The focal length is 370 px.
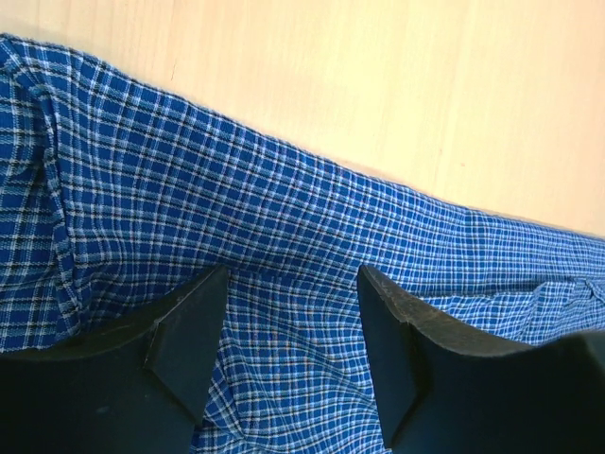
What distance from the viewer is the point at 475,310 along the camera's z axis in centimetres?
22.2

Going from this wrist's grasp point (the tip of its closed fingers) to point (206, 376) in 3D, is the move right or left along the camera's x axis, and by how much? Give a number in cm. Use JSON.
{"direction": "left", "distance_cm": 2.6}

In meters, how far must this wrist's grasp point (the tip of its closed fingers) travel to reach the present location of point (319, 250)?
0.020

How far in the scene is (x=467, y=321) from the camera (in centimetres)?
22.0

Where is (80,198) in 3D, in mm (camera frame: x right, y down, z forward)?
(-71, -11, 116)

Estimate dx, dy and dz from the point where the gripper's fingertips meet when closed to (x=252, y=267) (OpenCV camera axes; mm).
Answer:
(-16, -2, 4)

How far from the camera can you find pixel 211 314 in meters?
0.125

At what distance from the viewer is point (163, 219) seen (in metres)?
0.135

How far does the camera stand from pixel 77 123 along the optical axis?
0.113m

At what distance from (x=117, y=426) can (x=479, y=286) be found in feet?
0.704

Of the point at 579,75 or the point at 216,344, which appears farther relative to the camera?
the point at 579,75

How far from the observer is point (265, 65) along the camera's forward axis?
14.7cm

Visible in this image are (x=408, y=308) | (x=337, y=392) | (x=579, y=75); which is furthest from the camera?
(x=579, y=75)

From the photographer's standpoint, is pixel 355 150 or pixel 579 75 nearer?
pixel 355 150

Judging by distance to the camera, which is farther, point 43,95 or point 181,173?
point 181,173

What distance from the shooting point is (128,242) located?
0.423 feet

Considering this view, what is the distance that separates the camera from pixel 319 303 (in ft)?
0.550

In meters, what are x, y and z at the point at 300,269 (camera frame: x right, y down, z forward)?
(-0.002, 0.016, 0.162)

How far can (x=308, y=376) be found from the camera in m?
0.165

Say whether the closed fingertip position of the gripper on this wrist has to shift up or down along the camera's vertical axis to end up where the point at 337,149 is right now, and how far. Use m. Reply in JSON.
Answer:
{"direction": "up", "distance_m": 0.054}

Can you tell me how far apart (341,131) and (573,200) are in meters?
0.264

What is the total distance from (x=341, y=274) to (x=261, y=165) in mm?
63

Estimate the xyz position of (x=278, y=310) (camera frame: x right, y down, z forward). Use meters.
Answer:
(-0.012, 0.034, 0.159)

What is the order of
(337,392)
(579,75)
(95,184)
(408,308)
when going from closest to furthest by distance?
1. (408,308)
2. (95,184)
3. (337,392)
4. (579,75)

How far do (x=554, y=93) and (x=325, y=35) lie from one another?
8.47 inches

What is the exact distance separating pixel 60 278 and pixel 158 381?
0.057m

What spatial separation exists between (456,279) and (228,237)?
14.0 centimetres
